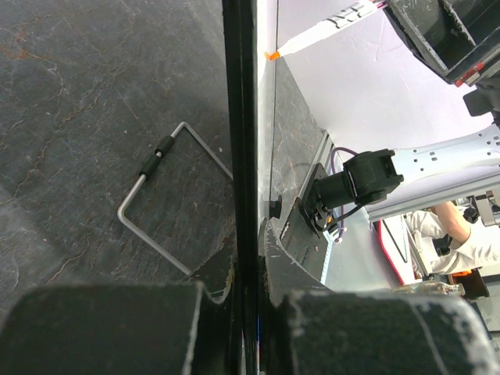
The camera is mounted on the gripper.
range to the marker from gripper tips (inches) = 5.4
